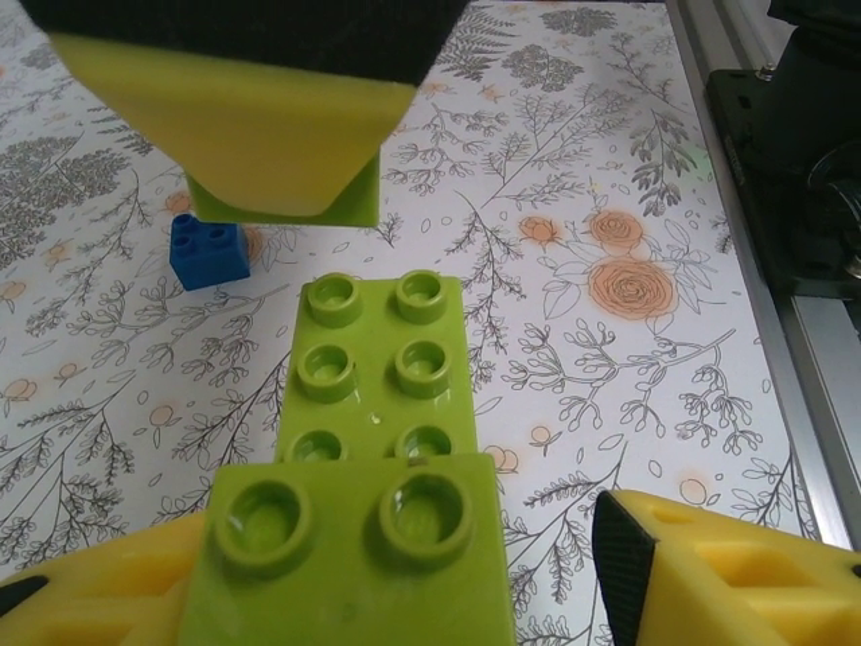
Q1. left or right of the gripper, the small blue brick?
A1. Left.

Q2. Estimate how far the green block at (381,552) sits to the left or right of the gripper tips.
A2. Left 0.008 metres.

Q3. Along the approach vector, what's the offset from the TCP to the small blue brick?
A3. About 0.163 metres.

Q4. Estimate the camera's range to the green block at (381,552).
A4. About 0.056 metres.

